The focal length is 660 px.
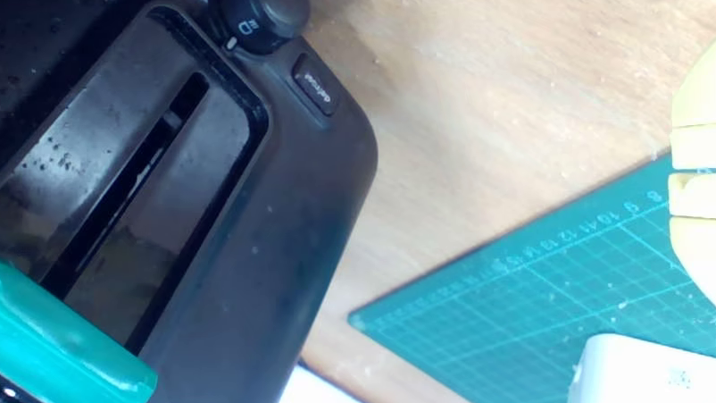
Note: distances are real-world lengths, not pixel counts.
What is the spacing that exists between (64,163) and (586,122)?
23.8 cm

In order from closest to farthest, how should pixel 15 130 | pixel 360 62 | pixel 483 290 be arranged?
pixel 15 130, pixel 360 62, pixel 483 290

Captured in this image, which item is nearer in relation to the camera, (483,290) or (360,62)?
(360,62)

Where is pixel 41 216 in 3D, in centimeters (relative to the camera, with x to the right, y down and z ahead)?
(-9.9, 0.5, 20.4)

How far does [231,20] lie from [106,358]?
0.474 ft

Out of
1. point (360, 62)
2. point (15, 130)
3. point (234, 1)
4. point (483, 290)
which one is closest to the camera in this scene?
point (15, 130)

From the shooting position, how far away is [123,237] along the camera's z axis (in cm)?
22.3

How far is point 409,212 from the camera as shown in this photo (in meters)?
0.431

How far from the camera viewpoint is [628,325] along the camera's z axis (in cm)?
43.8

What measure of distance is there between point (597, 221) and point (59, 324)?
0.291 m

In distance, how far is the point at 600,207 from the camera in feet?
1.208

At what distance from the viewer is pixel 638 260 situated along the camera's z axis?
38.8cm

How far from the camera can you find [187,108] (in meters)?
0.252

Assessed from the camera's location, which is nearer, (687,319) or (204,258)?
(204,258)

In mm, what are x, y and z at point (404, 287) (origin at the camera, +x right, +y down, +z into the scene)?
(35, 63, 500)

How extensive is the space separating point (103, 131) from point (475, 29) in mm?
175

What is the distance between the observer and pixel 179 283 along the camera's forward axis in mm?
234

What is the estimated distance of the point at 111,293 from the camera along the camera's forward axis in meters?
0.217

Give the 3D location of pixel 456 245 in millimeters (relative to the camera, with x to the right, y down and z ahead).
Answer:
(64, 28, 440)

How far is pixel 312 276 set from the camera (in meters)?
0.286

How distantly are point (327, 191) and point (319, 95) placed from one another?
0.144 ft

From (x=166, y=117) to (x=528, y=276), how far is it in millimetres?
271
